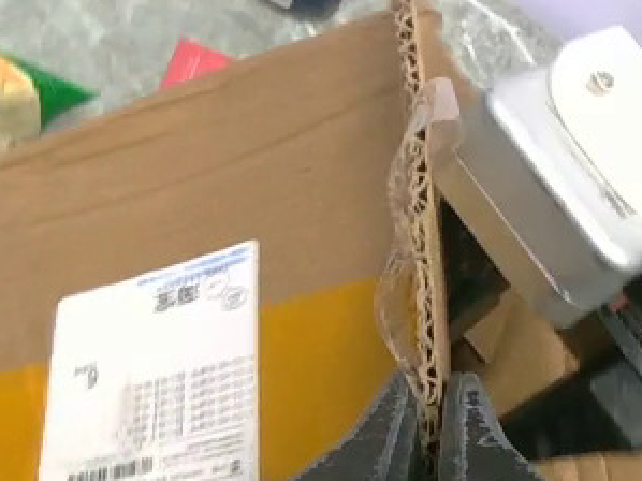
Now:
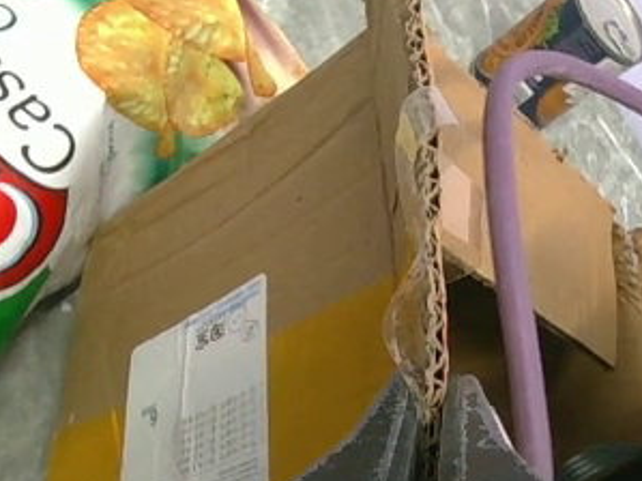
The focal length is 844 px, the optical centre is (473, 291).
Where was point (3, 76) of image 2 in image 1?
out of view
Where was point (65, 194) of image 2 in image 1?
out of view
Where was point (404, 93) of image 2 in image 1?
moved
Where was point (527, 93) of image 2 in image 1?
out of view
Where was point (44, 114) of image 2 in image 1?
out of view
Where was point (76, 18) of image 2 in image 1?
out of view
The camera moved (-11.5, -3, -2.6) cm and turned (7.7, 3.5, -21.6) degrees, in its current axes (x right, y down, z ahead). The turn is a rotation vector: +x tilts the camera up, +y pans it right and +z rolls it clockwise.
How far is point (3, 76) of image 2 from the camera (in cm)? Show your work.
In image 1: out of view, so can't triangulate
Depth by eye: about 29.1 cm
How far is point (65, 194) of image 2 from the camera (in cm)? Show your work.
In image 1: out of view, so can't triangulate
Depth by eye: about 29.9 cm
